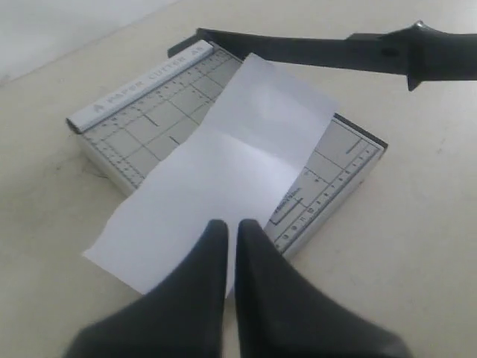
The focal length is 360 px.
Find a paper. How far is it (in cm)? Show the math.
Location: (232, 171)
Edge pixels: (143, 292), (288, 74)
Apparent size = sqrt((288 - 143)**2 + (292 - 74)**2) = 262 px
Physical size ~ 23.3 cm
Distance from the camera = focal length * physical size / apparent size = 360 * 23.3 / 262 = 32.0 cm
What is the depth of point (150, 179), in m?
0.29
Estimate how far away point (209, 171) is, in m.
0.30
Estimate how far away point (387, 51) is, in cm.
26.6
